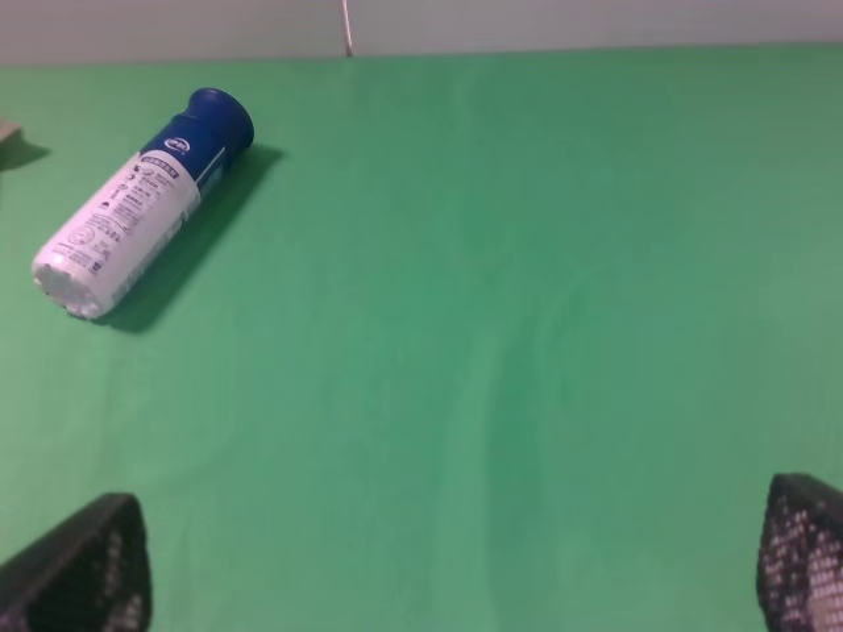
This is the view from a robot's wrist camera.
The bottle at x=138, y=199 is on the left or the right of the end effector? left
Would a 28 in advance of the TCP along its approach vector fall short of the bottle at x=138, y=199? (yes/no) no
